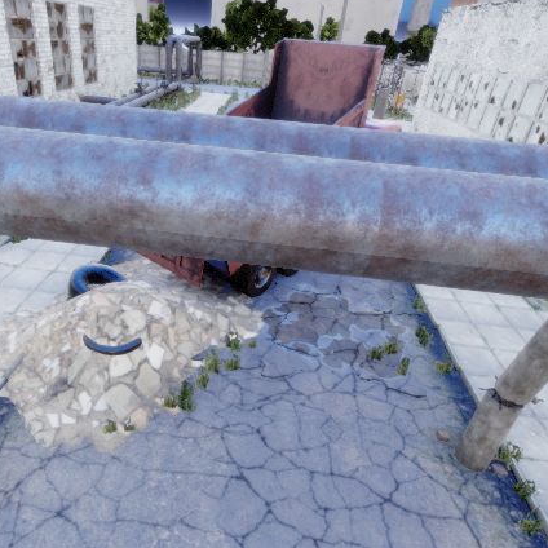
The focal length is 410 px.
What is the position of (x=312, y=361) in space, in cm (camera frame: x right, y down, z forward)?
(75, 185, 898)

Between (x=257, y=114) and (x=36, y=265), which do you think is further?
(x=257, y=114)

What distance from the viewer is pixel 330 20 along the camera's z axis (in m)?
57.7

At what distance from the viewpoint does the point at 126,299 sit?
8.19 meters

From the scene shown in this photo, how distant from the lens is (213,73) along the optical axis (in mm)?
56545

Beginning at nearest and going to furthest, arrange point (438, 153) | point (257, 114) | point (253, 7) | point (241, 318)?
1. point (438, 153)
2. point (241, 318)
3. point (257, 114)
4. point (253, 7)

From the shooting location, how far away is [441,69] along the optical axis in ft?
89.8

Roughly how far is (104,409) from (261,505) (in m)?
3.08

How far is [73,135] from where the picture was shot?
197 cm

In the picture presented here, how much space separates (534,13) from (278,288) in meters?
15.3

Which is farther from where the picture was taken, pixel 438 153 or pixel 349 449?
pixel 349 449

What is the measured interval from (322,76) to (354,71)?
94 centimetres

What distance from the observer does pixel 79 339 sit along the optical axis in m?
7.49

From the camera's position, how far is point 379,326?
1048 cm

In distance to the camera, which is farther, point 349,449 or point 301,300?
point 301,300

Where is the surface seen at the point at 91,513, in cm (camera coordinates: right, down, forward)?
(-255, 333, 547)

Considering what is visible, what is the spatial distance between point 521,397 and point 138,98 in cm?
3049

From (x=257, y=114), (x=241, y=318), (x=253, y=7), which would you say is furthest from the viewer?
(x=253, y=7)

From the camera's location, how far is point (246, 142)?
272 cm

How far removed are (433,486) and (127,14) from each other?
1691 inches

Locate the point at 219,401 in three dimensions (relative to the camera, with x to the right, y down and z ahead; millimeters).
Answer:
(-1051, 2352, 7600)

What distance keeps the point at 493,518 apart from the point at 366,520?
1.91m

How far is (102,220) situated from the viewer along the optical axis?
190 cm
